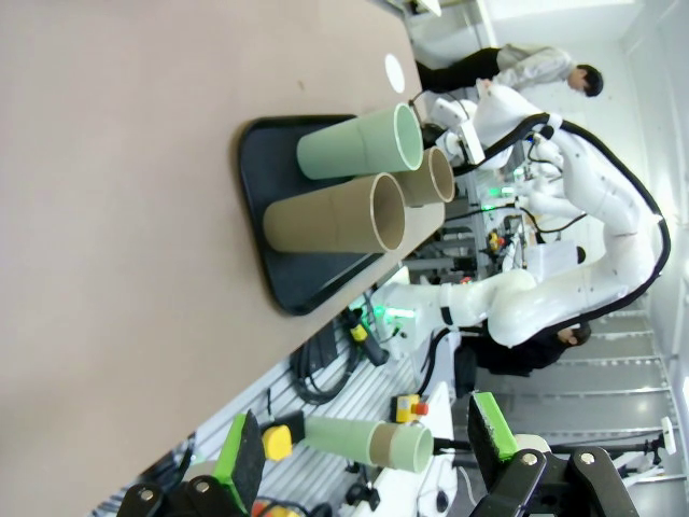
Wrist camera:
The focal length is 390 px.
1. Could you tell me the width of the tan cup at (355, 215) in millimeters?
69 millimeters
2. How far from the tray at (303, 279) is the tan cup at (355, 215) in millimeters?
175 millimeters
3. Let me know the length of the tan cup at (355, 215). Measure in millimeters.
169 millimeters
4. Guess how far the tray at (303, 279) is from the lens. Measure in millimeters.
538 millimeters
